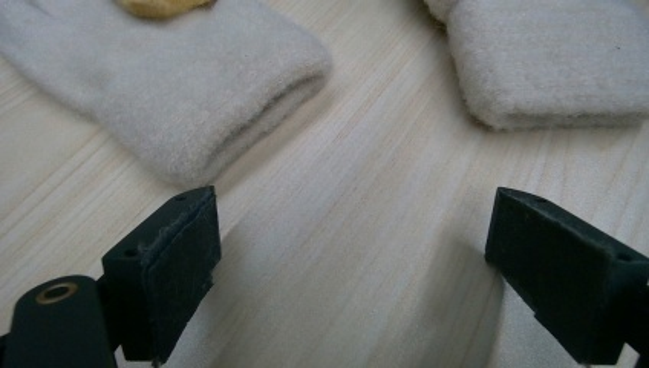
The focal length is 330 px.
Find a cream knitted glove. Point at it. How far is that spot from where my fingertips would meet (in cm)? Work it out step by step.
Where the fingertips would meet: at (352, 206), depth ≈ 11.4 cm
Cream knitted glove: at (190, 82), depth ≈ 11.4 cm
Forward = object depth - fingertip depth = 11.4 - 11.4 = 0.0 cm
Right of the fingertips ≈ -5.6 cm
Down from the fingertips ≈ -4.3 cm
Total distance = √(forward² + right² + down²) = √(0.0² + (-5.6)² + (-4.3)²) = 7.1 cm
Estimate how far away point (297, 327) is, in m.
0.093
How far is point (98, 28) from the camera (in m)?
0.137
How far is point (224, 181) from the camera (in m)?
0.115
